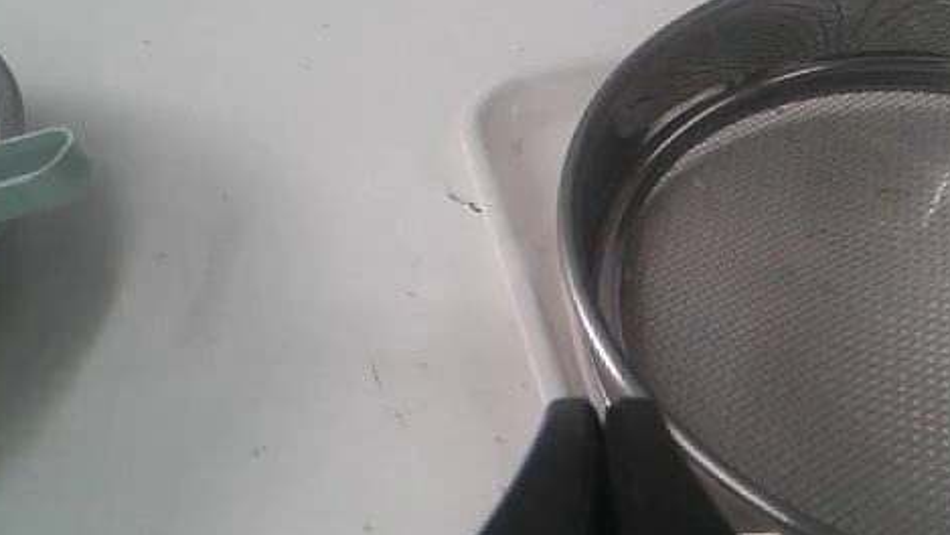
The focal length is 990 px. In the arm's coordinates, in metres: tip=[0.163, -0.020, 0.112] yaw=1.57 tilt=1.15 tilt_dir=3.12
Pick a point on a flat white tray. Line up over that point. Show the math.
Flat white tray: at (509, 150)
Spot straight below the gripper: below the picture
Error right in the picture ≈ -0.022 m
Error up in the picture ≈ 0.192 m
Picture right, in the arm's axes = (cos(yaw), sin(yaw)) = (cos(1.57), sin(1.57)) = (0.001, 1.000)
Picture up, in the arm's axes = (-sin(yaw), cos(yaw)) = (-1.000, 0.001)
Move = error right × picture right + error up × picture up = -0.022 × (0.001, 1.000) + 0.192 × (-1.000, 0.001) = (-0.192, -0.022) m
New position = tip + move = (0.163, -0.020) + (-0.192, -0.022) = (-0.029, -0.042) m
Length of the move = √((-0.192)² + (-0.022)²) = 0.193 m
Lined up already (within 0.02 m)? 0.193 ≥ 0.02, so no
